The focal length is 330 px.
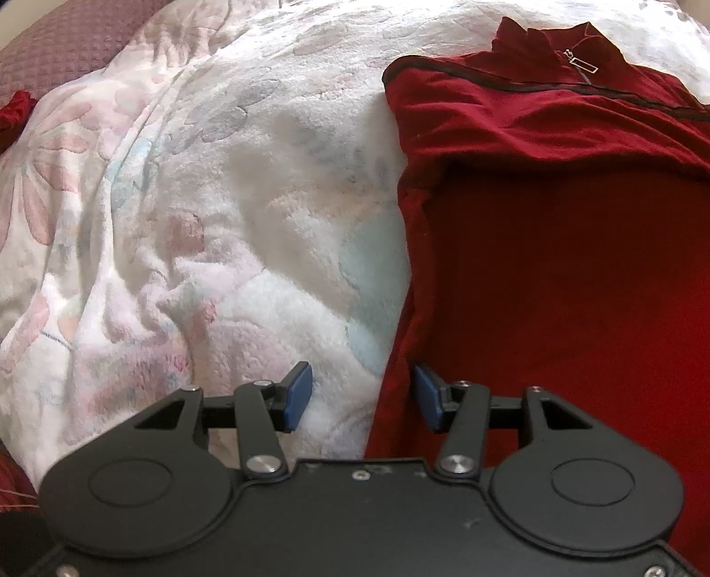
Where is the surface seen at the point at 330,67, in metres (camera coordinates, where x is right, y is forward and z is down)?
(-0.039, 0.345, -0.276)

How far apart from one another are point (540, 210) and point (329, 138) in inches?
7.34

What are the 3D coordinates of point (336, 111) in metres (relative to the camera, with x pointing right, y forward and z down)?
(-0.024, 0.283, -0.169)

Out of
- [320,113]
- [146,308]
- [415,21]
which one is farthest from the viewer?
[415,21]

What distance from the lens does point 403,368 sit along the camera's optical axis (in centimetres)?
14.6

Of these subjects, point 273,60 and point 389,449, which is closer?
point 389,449

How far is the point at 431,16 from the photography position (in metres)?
0.373

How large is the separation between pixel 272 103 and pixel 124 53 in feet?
2.138

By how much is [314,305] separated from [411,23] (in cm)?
45.8

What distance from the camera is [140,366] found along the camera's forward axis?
17.8 centimetres

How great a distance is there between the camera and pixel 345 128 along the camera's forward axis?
0.878ft

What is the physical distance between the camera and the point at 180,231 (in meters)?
0.275

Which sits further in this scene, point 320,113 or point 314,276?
point 320,113

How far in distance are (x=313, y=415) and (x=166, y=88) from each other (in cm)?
69.6

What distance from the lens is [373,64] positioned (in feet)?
1.075

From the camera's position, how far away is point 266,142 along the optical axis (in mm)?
293

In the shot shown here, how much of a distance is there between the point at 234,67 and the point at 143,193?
0.950ft

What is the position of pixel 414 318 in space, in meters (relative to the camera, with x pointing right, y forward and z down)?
(0.026, 0.162, 0.014)

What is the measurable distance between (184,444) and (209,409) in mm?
27

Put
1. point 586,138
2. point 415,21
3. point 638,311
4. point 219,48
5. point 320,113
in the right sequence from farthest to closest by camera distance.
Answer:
point 219,48 > point 415,21 > point 320,113 > point 586,138 > point 638,311

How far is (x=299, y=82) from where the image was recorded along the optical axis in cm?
33.9

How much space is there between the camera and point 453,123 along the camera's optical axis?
0.670ft

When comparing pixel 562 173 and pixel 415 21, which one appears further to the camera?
pixel 415 21
